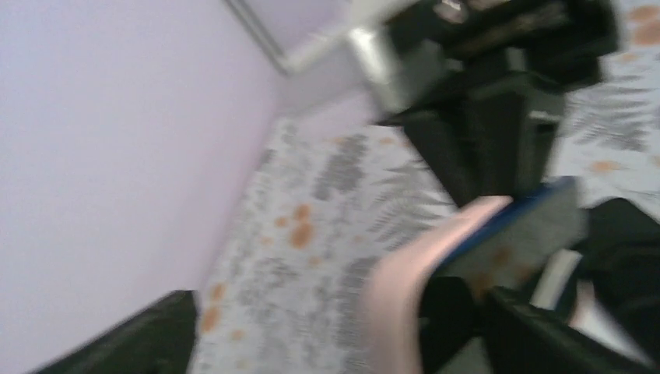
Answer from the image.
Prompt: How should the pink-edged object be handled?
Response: Grip it gently but firmly by its edges, and move it slowly so it doesn't slip.

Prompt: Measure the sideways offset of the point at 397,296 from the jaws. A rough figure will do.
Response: 14 mm right, roughly.

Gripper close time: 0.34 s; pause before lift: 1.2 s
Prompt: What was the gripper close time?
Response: 0.34 s

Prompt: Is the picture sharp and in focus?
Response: No, it's blurry.

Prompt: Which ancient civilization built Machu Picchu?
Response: The Inca

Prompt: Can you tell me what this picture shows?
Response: A blurry, tilted view shows a black mechanical gripper by a pink-edged object, over a pale surface patterned with grey fern-like leaves and orange spots.

